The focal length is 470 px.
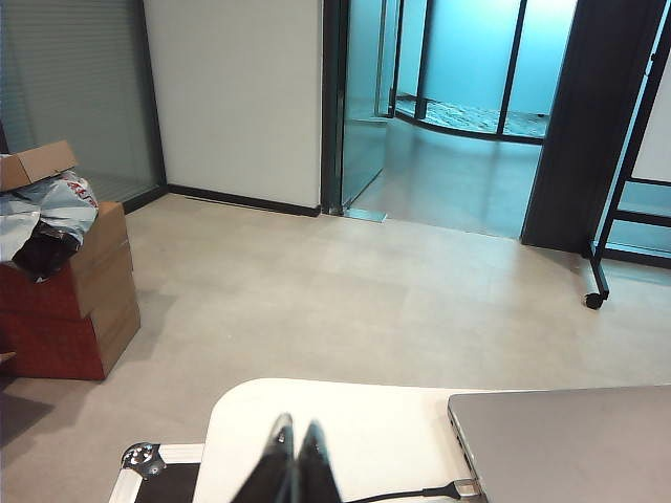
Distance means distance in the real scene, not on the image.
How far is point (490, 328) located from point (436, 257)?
56.4cm

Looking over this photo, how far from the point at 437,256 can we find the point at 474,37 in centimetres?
150.9

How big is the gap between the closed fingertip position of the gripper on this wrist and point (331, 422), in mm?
332

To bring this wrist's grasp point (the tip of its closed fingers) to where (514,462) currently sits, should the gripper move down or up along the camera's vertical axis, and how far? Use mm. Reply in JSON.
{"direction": "down", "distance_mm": 119}

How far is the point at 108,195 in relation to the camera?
2.426m

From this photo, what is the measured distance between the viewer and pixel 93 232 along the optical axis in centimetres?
129.0

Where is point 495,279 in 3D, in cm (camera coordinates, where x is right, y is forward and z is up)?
(64.8, 204.6, -11.3)

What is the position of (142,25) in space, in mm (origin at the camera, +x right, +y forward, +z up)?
(-1026, 2426, 1153)

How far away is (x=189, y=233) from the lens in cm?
235.0

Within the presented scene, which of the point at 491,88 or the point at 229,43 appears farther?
the point at 491,88

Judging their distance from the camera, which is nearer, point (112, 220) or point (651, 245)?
point (112, 220)

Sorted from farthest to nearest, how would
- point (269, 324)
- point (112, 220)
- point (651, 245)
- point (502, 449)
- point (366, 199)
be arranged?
point (366, 199) → point (651, 245) → point (269, 324) → point (112, 220) → point (502, 449)

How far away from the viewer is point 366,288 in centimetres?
193.0

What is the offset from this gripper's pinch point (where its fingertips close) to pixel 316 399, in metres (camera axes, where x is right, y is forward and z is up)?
(-0.016, 0.338, -0.096)

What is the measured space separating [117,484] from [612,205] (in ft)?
6.571

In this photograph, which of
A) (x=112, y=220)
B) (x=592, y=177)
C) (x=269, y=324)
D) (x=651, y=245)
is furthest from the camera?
(x=651, y=245)

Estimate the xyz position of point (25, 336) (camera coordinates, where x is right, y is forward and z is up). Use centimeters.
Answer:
(-88.6, 132.9, -23.4)

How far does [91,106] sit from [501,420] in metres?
2.386

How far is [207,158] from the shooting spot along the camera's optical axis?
2.659m

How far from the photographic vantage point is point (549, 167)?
2.182 m

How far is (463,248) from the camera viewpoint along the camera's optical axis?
2.307 metres

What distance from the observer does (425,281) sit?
78.84 inches

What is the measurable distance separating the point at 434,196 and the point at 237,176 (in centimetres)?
120.7

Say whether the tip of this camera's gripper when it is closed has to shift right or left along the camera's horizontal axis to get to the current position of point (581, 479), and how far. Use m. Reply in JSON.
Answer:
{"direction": "right", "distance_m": 0.181}

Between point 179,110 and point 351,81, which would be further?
point 179,110

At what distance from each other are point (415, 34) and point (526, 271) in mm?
1756

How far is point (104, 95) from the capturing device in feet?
7.494
